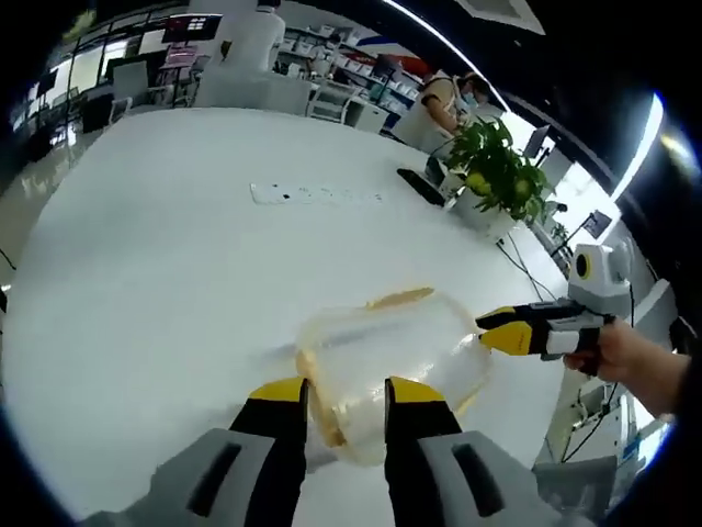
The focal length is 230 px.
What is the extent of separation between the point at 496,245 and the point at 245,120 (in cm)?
85.4

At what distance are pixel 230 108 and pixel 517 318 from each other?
91.2 centimetres

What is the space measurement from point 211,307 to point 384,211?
34.9 cm

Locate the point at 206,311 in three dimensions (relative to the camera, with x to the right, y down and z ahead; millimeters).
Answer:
(-130, 36, 184)

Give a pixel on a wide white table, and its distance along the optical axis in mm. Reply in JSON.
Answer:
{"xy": [165, 264], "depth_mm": 188}

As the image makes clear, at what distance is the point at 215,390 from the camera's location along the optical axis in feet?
0.477

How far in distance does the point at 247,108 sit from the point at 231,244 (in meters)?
0.739

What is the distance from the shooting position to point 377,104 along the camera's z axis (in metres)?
3.743

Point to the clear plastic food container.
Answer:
(389, 350)

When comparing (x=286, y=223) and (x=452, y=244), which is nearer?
(x=286, y=223)

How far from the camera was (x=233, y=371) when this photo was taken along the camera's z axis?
16.2 centimetres

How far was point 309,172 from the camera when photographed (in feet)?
1.378

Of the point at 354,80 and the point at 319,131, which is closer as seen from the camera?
the point at 319,131

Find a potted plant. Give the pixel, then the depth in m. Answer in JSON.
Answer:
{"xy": [499, 170], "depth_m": 0.481}

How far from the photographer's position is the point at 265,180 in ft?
1.142

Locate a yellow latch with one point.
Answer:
(326, 415)

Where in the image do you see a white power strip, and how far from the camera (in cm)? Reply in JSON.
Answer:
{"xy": [314, 194], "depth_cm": 37.2}

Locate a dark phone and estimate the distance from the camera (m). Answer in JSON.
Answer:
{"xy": [419, 184], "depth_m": 0.625}

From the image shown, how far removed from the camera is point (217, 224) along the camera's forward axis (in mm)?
250

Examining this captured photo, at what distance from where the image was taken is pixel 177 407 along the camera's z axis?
4.72 inches

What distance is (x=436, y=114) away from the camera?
1.059 m

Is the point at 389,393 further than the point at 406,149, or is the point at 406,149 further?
the point at 406,149

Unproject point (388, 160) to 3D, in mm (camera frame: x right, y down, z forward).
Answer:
(133, -363, 692)
